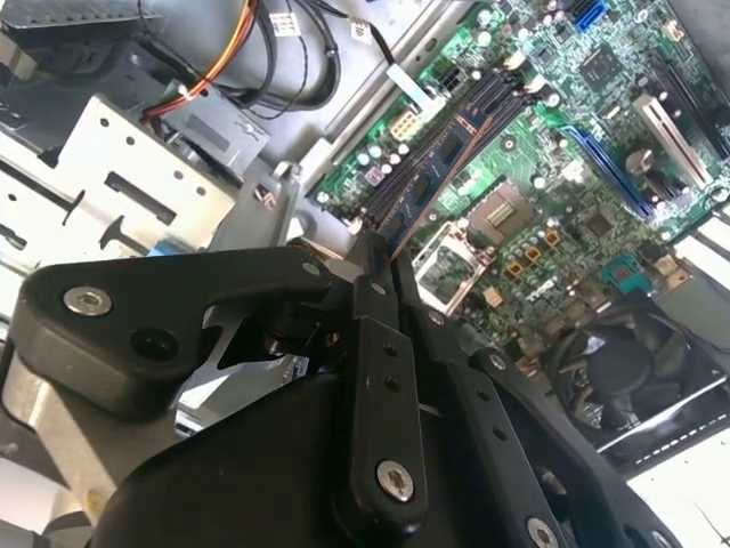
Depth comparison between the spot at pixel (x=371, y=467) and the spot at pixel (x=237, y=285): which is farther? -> The spot at pixel (x=237, y=285), I'd say.
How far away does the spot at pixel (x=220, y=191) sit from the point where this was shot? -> 178 millimeters or so.
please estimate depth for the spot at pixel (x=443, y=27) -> Around 288 millimeters.
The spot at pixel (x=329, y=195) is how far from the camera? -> The camera is 336 millimeters from the spot at pixel (x=329, y=195).
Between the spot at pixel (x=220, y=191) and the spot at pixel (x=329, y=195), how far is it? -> That's roughly 162 millimeters.
